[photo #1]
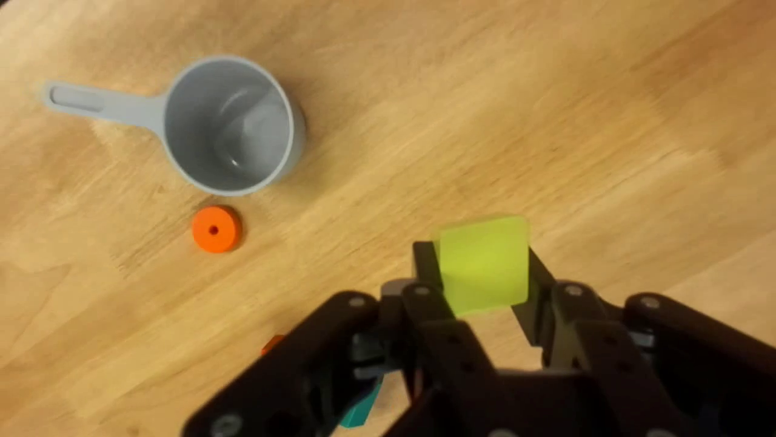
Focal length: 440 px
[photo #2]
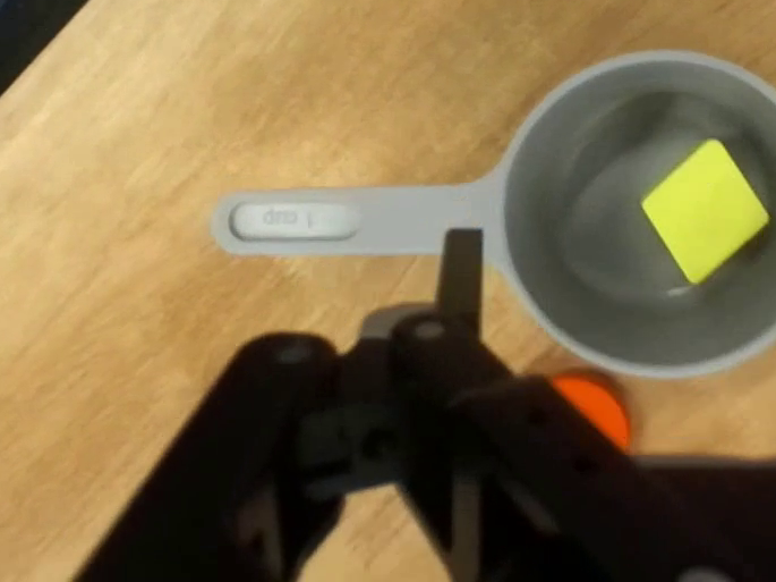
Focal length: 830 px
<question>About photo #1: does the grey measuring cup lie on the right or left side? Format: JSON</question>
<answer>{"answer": "left"}</answer>
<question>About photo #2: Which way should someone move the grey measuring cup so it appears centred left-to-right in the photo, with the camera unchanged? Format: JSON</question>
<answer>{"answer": "left"}</answer>
